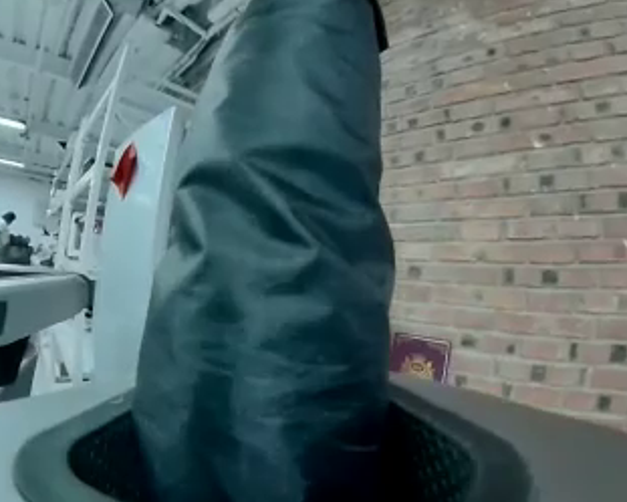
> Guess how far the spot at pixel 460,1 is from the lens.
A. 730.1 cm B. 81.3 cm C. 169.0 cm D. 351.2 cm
B
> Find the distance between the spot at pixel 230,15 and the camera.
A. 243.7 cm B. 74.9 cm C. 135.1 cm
C
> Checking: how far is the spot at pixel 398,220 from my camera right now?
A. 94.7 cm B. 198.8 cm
A
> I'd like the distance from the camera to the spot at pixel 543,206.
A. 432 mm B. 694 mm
B
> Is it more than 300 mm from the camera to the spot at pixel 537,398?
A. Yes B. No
A
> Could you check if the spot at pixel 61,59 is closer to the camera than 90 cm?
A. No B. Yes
A
